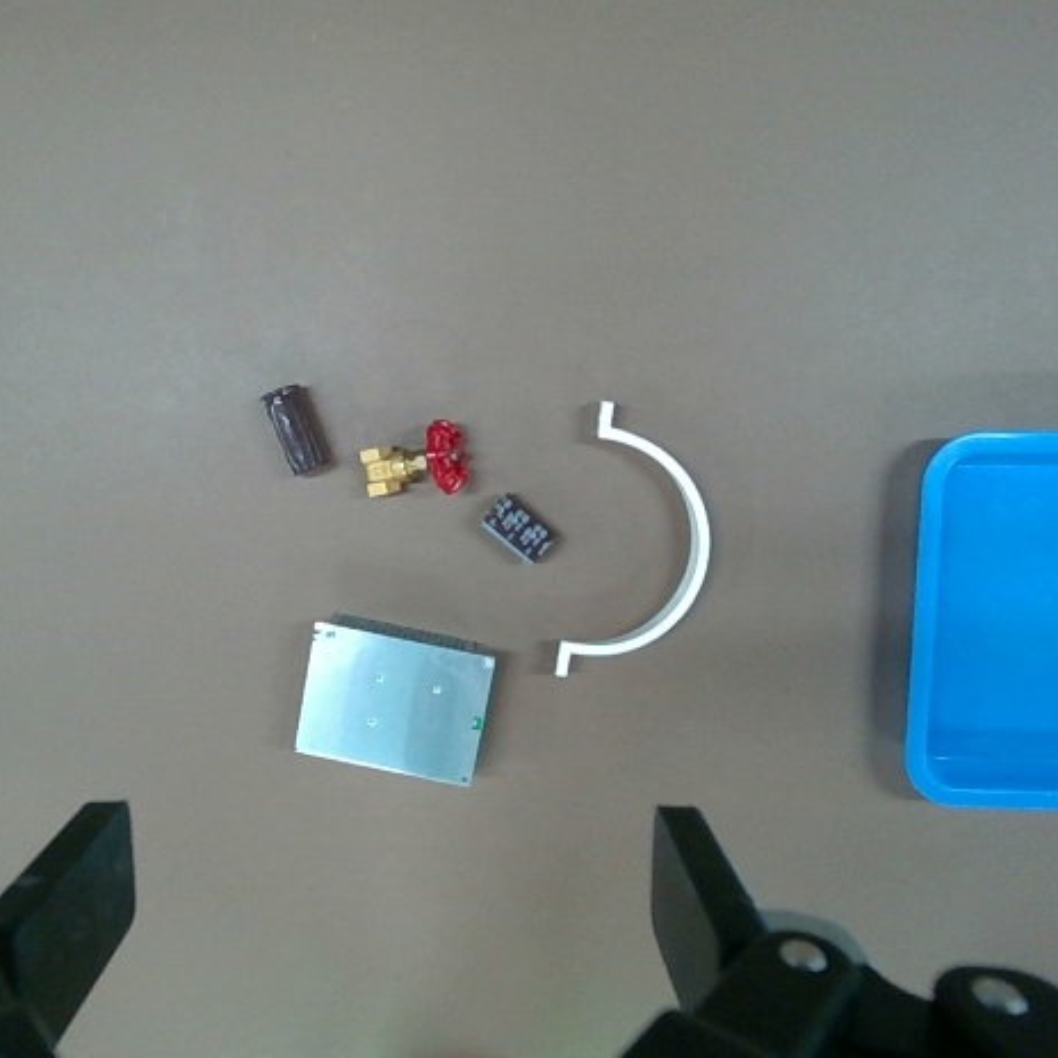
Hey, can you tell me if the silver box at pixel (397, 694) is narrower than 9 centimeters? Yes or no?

no

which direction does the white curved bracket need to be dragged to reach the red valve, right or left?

left

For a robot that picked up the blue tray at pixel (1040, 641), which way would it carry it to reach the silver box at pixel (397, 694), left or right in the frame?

left

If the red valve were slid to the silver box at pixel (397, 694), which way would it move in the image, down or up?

down

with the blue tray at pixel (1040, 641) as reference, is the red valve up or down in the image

up

